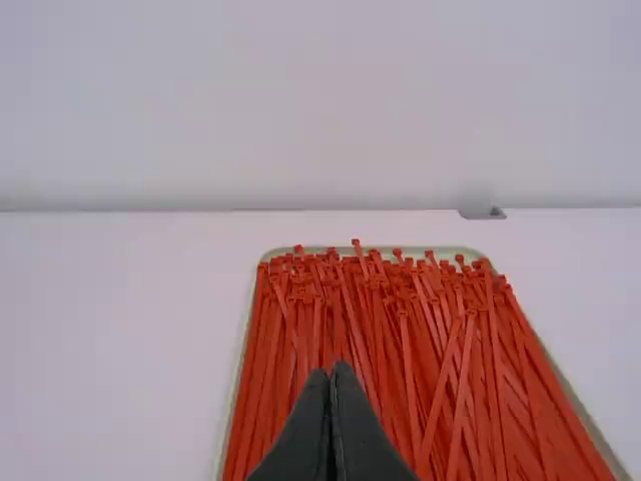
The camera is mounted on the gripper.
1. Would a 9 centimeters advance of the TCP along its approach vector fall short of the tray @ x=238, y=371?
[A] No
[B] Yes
B
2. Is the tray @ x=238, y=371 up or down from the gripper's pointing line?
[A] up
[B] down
B
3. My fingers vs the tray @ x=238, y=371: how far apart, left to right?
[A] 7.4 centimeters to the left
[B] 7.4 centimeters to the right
A
